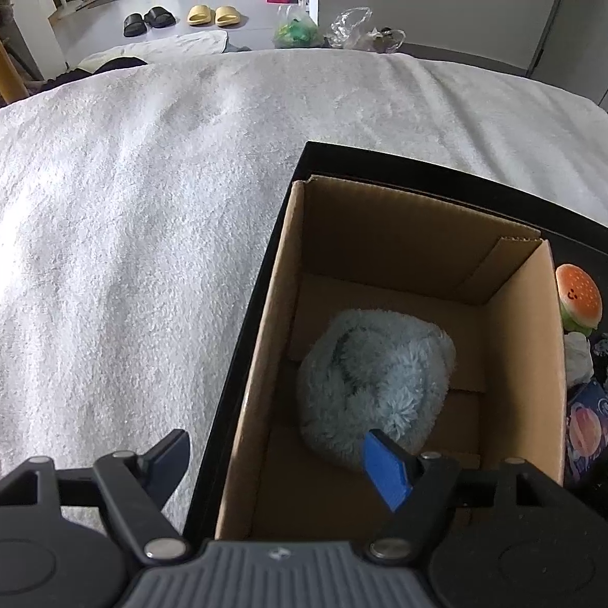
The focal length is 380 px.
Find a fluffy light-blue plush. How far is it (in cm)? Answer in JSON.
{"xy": [373, 380], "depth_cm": 17.5}
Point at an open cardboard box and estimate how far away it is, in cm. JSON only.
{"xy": [522, 331], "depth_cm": 19.3}
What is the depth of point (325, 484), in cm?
22.0
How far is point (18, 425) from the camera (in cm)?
25.2
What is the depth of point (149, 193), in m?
0.332
